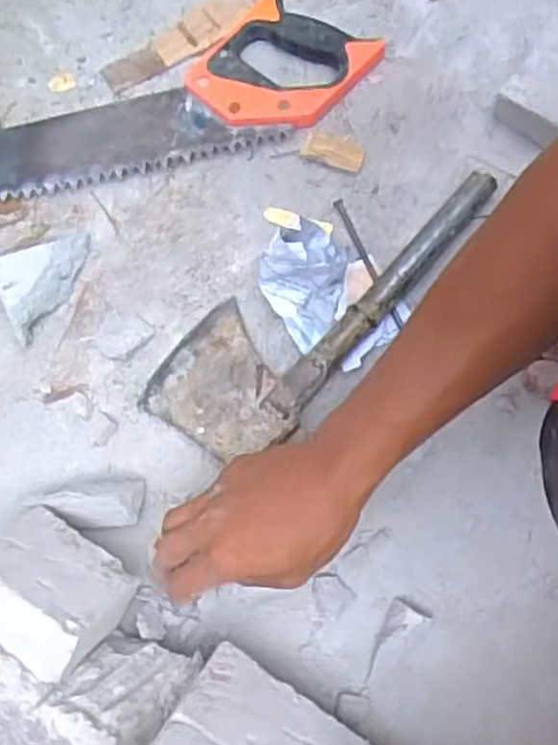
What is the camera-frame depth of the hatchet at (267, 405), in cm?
62.5
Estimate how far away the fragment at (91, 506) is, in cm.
57.9
